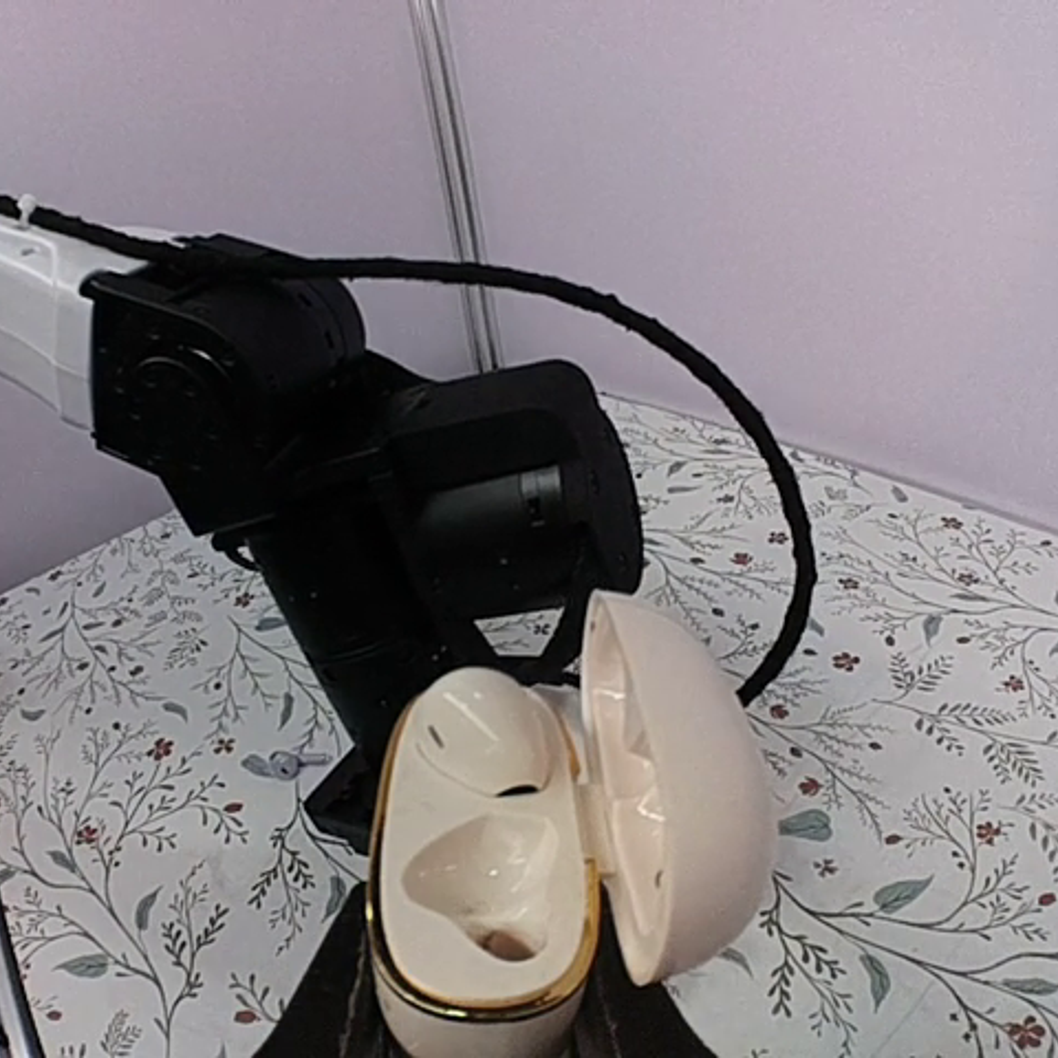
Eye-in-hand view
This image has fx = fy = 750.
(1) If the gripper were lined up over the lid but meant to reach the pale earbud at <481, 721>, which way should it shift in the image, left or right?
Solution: left
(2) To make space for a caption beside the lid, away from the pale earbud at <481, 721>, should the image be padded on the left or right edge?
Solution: right
